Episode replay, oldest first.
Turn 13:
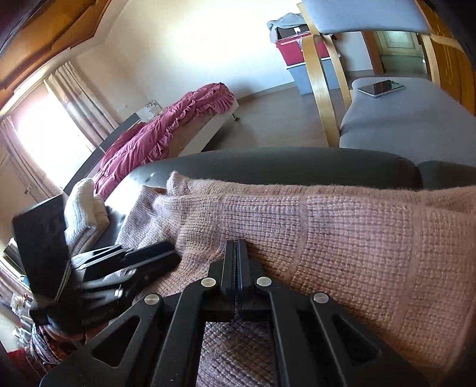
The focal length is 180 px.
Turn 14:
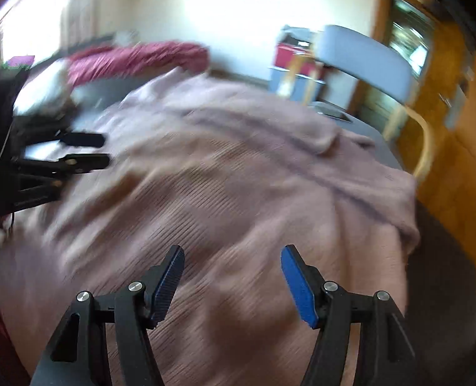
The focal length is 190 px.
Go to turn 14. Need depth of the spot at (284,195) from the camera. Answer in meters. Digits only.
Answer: 0.18
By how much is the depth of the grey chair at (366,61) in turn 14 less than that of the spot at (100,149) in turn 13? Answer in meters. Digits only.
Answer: 1.63
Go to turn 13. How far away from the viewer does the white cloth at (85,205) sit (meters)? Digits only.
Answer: 0.41
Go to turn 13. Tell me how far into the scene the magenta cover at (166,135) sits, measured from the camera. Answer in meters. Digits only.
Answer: 1.19
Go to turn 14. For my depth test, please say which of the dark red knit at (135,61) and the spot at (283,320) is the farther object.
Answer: dark red knit at (135,61)
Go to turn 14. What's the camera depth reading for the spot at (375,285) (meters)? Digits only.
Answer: 0.13
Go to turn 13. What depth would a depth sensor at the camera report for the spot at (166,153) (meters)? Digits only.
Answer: 1.18
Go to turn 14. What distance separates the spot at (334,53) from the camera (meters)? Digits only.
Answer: 0.59
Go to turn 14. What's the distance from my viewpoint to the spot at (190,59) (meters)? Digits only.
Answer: 1.47
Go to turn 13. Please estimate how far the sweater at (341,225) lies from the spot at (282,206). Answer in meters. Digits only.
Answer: 0.04
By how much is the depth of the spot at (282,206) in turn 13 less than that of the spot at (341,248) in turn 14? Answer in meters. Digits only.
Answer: 0.04
